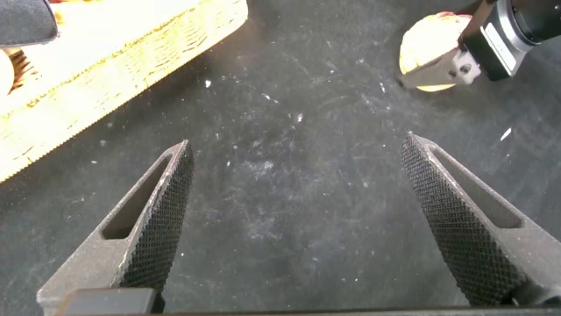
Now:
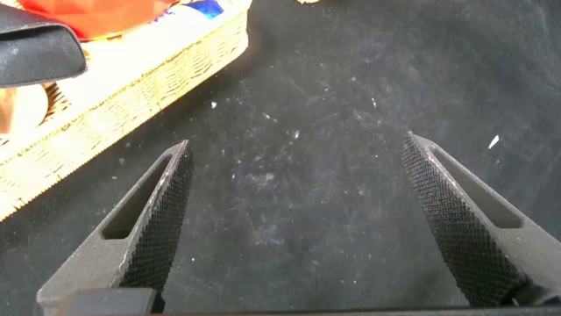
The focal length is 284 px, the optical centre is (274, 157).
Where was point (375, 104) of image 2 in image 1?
[384, 90]
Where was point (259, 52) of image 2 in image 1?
[259, 25]
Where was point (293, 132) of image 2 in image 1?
[295, 116]
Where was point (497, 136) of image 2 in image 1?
[510, 128]
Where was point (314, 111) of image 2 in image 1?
[318, 94]
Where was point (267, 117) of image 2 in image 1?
[267, 98]
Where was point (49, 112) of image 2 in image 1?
[16, 85]
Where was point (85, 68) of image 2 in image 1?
[56, 34]
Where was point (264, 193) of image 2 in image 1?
[262, 183]
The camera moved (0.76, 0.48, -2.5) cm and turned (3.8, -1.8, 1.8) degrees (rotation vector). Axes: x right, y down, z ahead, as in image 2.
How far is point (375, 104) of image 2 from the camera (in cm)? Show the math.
In image 1: (384, 90)
Lens distortion: small
Corrected for the turn = (384, 90) rotated by (-3.8, 1.8, -1.8) degrees = (391, 105)
Parallax in x = 391 - 375 = 16 px
Pixels from centre = 391 - 274 = 117 px
Depth = (focal length × move right - pixels from centre × move ahead) / parallax = (284 × 0.76 - 117 × (-2.5)) / 16 = (215.84 - (-292.5)) / 16 = 508.34 / 16 = 31.8 cm
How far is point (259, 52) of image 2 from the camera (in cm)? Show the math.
In image 1: (259, 25)
Lens distortion: small
Corrected for the turn = (259, 25) rotated by (-3.8, 1.8, -1.8) degrees = (265, 48)
Parallax in x = 265 - 259 = 6 px, too small to triangulate
Depth by eye ≈ 32.0 cm
